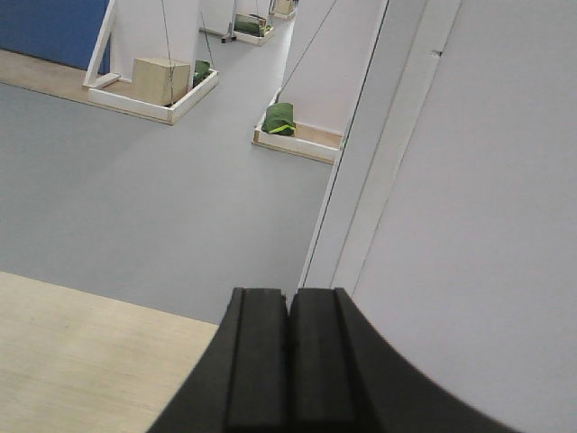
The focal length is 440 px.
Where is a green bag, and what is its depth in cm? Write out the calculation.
Location: (279, 116)
Edge pixels: (264, 119), (292, 119)
Size in the image = 292 - 264 = 28 px
Real size ~ 17.7 cm
Depth = focal length * real size / size in the image = 440 * 17.7 / 28 = 278.1 cm
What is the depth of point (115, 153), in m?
2.253
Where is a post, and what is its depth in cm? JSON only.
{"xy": [379, 134], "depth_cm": 45.6}
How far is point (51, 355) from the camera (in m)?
1.186
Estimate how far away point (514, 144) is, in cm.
45.4
